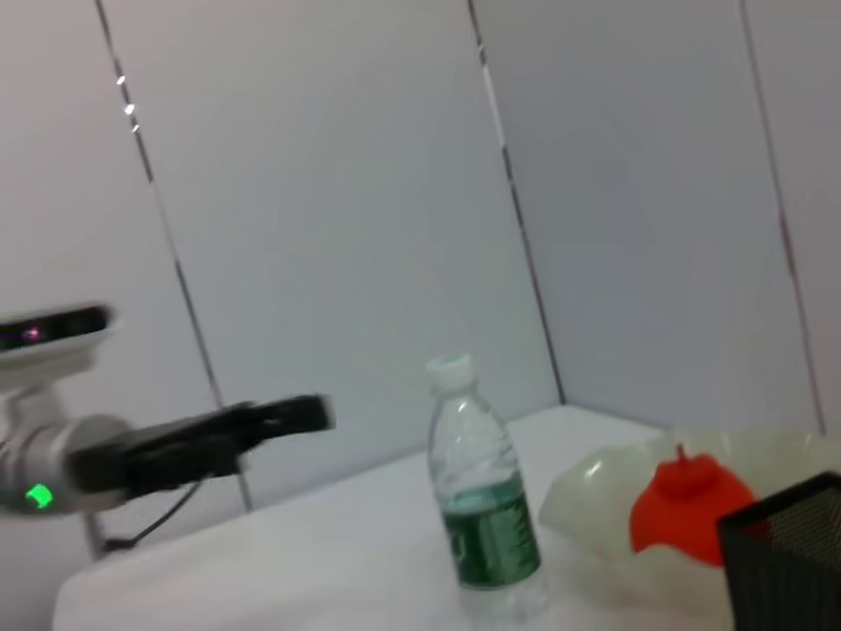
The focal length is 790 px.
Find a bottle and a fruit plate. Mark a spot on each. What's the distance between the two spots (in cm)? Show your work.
Bottle: pixel (475, 467), depth ≈ 50.5 cm
Fruit plate: pixel (588, 505), depth ≈ 59.0 cm
Gap in the image plane ≈ 9.8 cm
Depth gap = 59.0 − 50.5 = 8.5 cm
Straight-line distance = √(gap in the image plane² + depth gap²) = √(9.8² + 8.5²) = 13.0 cm
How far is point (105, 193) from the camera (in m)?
0.80
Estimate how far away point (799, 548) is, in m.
0.37
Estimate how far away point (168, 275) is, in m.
0.83
